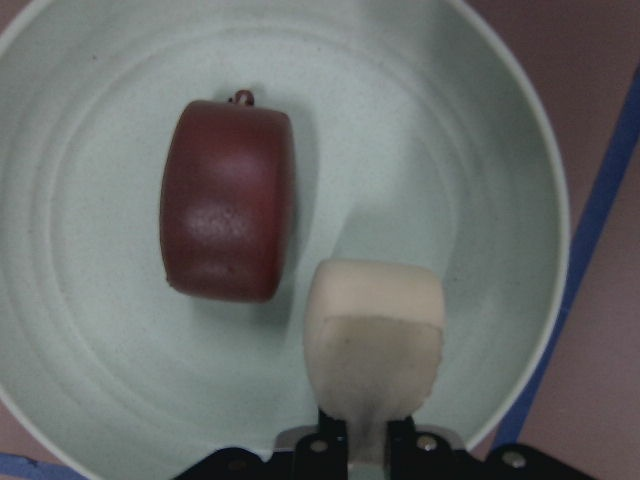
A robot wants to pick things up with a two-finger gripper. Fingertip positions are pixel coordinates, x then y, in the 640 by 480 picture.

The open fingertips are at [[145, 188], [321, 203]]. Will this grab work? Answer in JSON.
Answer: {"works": true}

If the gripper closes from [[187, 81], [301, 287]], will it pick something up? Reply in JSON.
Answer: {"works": true}

